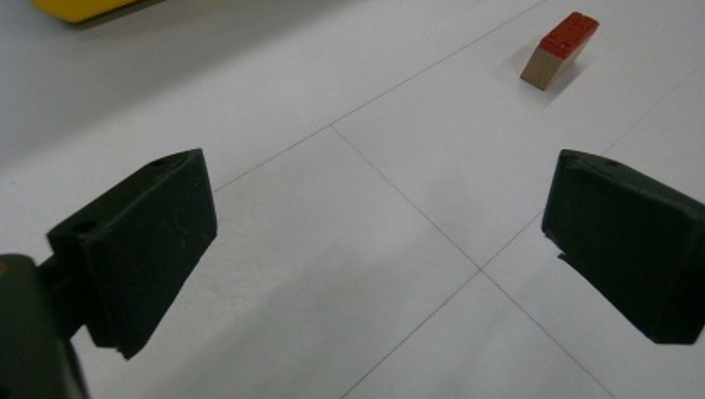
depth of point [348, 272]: 135 millimetres
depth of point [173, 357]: 118 millimetres
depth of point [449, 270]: 136 millimetres
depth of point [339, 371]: 117 millimetres
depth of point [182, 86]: 185 millimetres
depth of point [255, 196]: 151 millimetres
